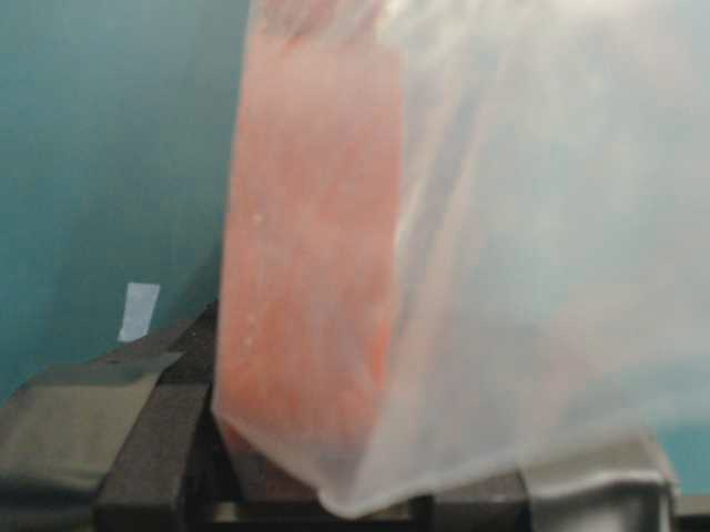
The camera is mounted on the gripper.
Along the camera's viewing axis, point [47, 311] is 14.4 centimetres out.
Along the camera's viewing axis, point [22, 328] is 14.2 centimetres out.
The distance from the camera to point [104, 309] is 14.5 centimetres.
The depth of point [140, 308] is 14.6 centimetres.
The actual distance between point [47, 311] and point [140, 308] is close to 1.9 centimetres.
